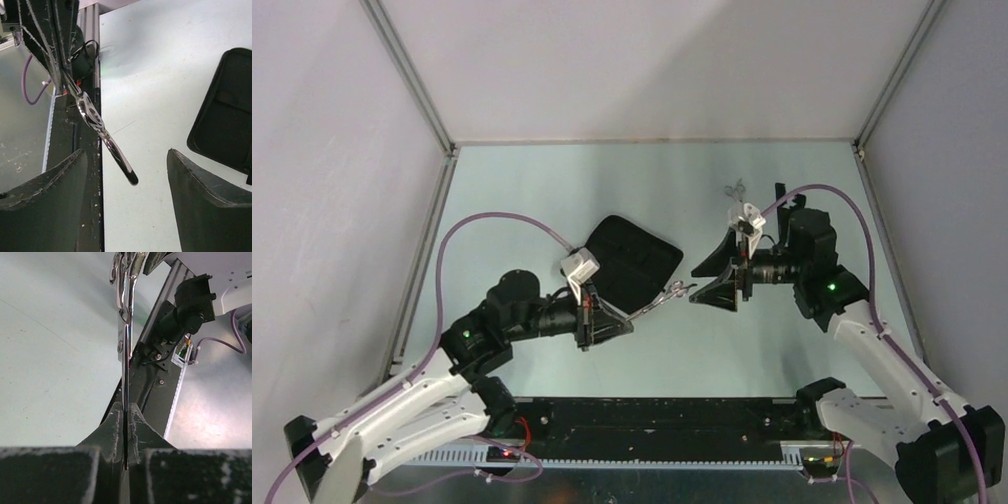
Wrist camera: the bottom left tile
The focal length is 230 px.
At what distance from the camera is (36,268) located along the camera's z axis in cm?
42.0

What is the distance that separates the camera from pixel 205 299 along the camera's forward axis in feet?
1.30

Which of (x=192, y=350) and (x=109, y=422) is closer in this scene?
(x=109, y=422)

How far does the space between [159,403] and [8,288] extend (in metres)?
0.34

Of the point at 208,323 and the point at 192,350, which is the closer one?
the point at 192,350

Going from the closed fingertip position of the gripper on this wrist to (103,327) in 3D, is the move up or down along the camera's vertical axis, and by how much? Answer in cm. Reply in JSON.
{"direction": "up", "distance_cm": 12.1}

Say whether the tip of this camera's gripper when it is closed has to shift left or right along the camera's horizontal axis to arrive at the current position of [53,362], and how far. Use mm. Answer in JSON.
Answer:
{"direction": "left", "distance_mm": 119}

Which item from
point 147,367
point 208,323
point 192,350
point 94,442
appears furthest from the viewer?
point 208,323

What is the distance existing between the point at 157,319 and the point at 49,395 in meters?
0.31

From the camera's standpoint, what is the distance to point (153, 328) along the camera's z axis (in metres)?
0.51

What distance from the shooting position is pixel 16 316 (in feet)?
1.21

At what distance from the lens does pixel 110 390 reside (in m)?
0.41

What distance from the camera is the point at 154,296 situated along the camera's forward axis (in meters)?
0.57

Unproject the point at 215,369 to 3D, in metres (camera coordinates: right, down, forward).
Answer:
(0.239, -0.023, 0.594)

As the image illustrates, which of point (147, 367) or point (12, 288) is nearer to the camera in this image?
point (12, 288)

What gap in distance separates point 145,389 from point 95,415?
121mm

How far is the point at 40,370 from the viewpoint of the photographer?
0.36m

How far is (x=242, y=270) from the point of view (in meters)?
0.39

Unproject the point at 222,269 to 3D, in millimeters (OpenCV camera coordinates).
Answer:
(293, -328, 674)

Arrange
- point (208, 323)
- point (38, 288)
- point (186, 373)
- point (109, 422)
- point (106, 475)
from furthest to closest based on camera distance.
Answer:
point (208, 323) > point (186, 373) > point (38, 288) > point (109, 422) > point (106, 475)

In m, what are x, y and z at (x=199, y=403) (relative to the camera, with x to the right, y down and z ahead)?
(0.169, 0.058, 0.515)

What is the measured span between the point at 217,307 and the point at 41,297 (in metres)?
0.32

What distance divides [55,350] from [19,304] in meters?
0.10

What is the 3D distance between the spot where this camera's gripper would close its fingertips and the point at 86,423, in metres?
0.23

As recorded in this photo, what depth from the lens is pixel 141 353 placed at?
46.9 cm

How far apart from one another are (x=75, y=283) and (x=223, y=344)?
17.64 inches

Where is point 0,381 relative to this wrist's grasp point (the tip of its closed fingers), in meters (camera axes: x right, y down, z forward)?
(-0.178, -0.014, 0.172)
